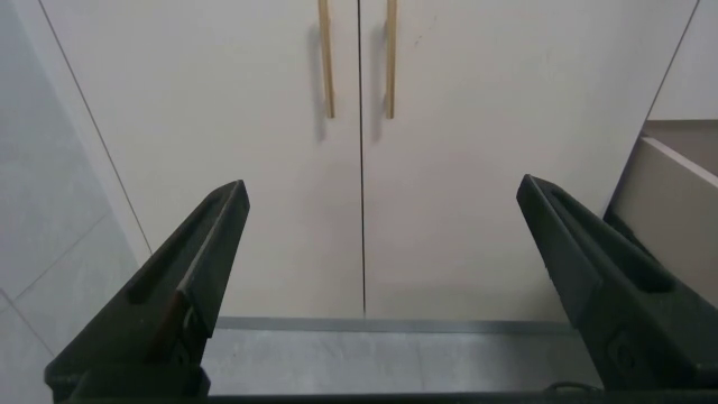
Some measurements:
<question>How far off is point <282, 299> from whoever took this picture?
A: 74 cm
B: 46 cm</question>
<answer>A: 74 cm</answer>
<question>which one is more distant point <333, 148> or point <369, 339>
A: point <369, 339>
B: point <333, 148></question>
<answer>A: point <369, 339></answer>
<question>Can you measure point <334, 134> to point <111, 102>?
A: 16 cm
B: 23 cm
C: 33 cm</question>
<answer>C: 33 cm</answer>
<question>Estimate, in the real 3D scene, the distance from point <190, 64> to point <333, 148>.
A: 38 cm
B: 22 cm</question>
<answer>B: 22 cm</answer>
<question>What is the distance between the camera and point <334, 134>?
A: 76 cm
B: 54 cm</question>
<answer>B: 54 cm</answer>
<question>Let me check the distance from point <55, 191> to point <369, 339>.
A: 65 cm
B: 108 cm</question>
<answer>A: 65 cm</answer>
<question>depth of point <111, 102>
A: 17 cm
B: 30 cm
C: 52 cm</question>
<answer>C: 52 cm</answer>
